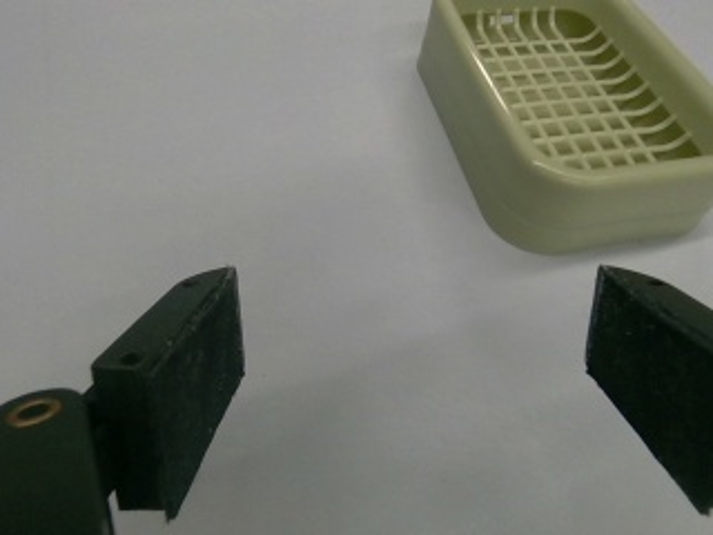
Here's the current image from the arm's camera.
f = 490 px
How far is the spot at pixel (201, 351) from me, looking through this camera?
The depth is 7.9 cm.
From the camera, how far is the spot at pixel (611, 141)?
Maybe 17.5 cm.
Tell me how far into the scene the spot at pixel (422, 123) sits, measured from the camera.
Roughly 19.7 cm.
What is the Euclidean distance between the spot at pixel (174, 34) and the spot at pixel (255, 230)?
roughly 12.2 cm
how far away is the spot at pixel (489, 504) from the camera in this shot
Maybe 12.0 cm.
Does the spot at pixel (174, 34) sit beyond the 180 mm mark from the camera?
Yes.
